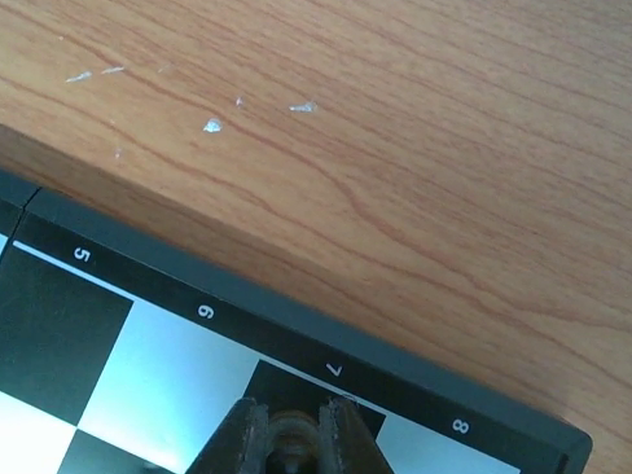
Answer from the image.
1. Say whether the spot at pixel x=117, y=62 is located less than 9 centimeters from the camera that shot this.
No.
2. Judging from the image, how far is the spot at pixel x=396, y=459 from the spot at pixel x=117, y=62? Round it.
About 12 centimeters.
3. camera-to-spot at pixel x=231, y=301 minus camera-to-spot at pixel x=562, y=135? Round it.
About -2 centimeters.
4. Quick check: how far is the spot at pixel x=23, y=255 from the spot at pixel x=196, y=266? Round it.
About 4 centimeters.
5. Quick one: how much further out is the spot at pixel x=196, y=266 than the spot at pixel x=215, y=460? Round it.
About 5 centimeters.
